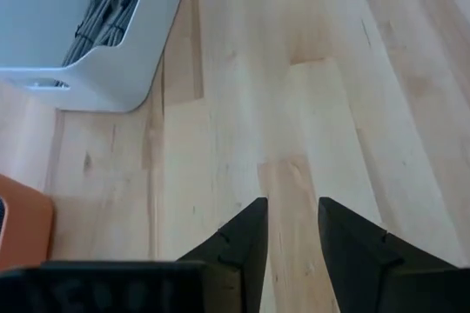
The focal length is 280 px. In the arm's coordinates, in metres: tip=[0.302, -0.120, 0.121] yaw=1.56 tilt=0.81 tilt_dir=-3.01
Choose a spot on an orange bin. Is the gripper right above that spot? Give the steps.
Orange bin: at (22, 251)
Where the gripper would land: (302, 250)
Error right in the image ~ -0.219 m
Error up in the image ~ 0.001 m
Image right, in the arm's axes = (cos(yaw), sin(yaw)) = (cos(1.56), sin(1.56)) = (0.011, 1.000)
Image up, in the arm's axes = (-sin(yaw), cos(yaw)) = (-1.000, 0.011)
Move = error right * image right + error up * image up = -0.219 * (0.011, 1.000) + 0.001 * (-1.000, 0.011) = (-0.003, -0.219) m
Target = tip + move = (0.302, -0.120) + (-0.003, -0.219) = (0.299, -0.339) m
Length of the move = sqrt((-0.003)**2 + (-0.219)**2) = 0.219 m
Lined up (within 0.02 m)? 0.219 >= 0.02, so no
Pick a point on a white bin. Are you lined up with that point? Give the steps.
White bin: at (30, 25)
Where the gripper would land: (302, 250)
Error right in the image ~ -0.267 m
Error up in the image ~ 0.223 m
Image right, in the arm's axes = (cos(yaw), sin(yaw)) = (cos(1.56), sin(1.56)) = (0.011, 1.000)
Image up, in the arm's axes = (-sin(yaw), cos(yaw)) = (-1.000, 0.011)
Move = error right * image right + error up * image up = -0.267 * (0.011, 1.000) + 0.223 * (-1.000, 0.011) = (-0.226, -0.265) m
Target = tip + move = (0.302, -0.120) + (-0.226, -0.265) = (0.076, -0.385) m
Length of the move = sqrt((-0.226)**2 + (-0.265)**2) = 0.348 m
Lined up (within 0.02 m)? 0.348 >= 0.02, so no
